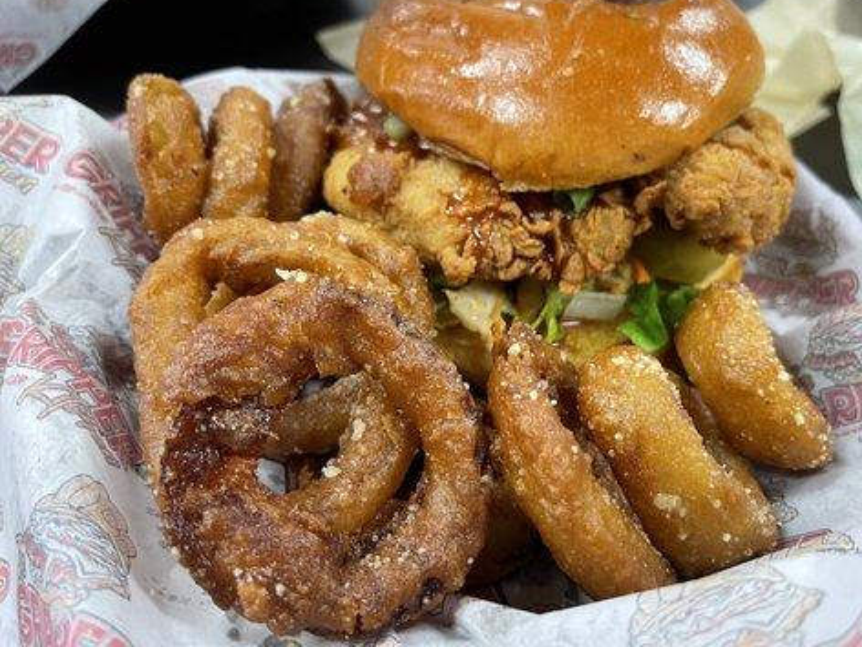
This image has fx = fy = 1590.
- Can I get the width of the onion ring seen at column 291, row 525? Answer in a sentence.
- To fit around the onion ring seen at column 291, row 525, the fingers should spread 3.2 inches.
- Judging from the image, how far is the pickle slice seen at column 678, row 256 from the sesame-free bun seen at column 561, row 61? Answer in a sentence.
- Going straight from the pickle slice seen at column 678, row 256 to the sesame-free bun seen at column 561, row 61 covers 3.0 inches.
- What's the camera depth reading for the sesame-free bun seen at column 561, row 61? Answer in a sentence.
- The distance from the camera to the sesame-free bun seen at column 561, row 61 is 17.1 inches.
- Depth estimate for the fried chicken sandwich, please. Tell me briefly.
- The depth of the fried chicken sandwich is 16.9 inches.
- Measure the straight-line distance from the fried chicken sandwich seen at column 563, row 141 to the fried food seen at column 534, row 223. Answer in a sentence.
- The actual distance between the fried chicken sandwich seen at column 563, row 141 and the fried food seen at column 534, row 223 is close to 1.0 inches.
